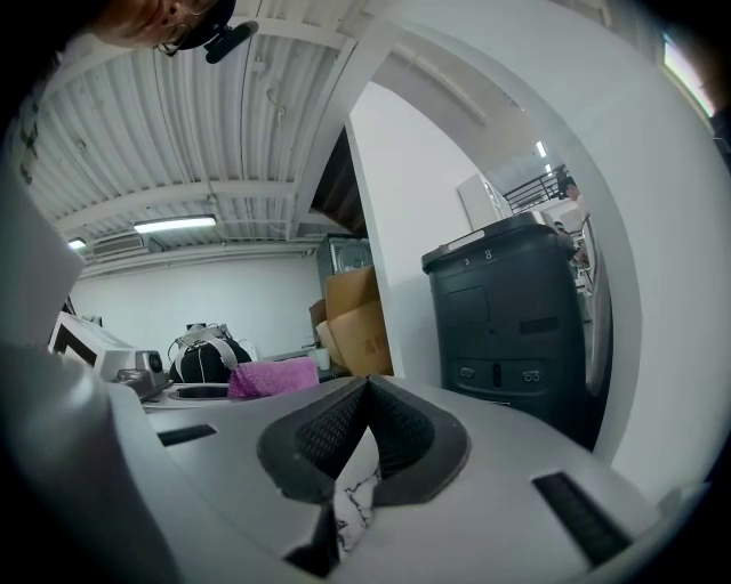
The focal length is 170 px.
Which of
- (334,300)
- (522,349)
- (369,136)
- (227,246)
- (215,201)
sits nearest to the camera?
(522,349)

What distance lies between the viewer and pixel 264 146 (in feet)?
4.253

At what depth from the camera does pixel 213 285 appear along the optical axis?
2497 mm

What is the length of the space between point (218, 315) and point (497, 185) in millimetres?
7323

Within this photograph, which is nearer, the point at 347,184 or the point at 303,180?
the point at 303,180

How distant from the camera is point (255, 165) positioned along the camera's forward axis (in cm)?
150.1

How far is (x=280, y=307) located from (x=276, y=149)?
99.16 inches

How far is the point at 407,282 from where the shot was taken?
899 mm

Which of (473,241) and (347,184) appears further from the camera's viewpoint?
(347,184)

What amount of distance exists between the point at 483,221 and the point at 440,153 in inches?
39.75

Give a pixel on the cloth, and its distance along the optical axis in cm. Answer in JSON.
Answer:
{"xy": [272, 379], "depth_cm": 11.2}

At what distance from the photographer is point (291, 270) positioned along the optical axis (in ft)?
10.758

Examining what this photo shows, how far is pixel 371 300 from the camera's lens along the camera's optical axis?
1.065 metres

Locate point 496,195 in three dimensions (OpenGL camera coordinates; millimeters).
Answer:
(1354, 1014, -1416)

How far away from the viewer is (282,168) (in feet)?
5.441

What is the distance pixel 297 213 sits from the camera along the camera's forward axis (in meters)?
2.271

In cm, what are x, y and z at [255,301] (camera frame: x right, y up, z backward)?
(-202.3, -16.7, -283.8)

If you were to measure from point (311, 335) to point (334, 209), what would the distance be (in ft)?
7.571
